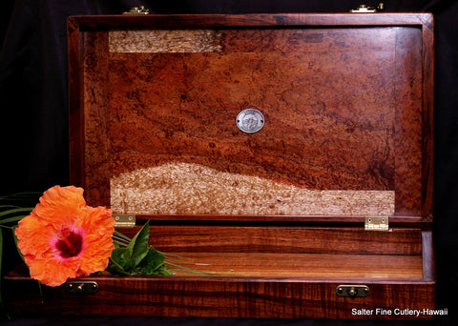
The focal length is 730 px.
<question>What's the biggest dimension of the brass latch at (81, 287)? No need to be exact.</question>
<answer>Roughly 35 mm.</answer>
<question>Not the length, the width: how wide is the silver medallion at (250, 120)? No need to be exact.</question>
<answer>Roughly 36 mm.</answer>
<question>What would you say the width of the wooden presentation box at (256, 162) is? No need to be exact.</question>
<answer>Roughly 462 mm.</answer>
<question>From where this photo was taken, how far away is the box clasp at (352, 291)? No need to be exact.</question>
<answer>Roughly 786 mm.</answer>
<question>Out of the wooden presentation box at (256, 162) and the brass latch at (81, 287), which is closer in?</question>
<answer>The brass latch.</answer>
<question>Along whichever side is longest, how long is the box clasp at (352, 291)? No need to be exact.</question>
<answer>Roughly 36 mm.</answer>
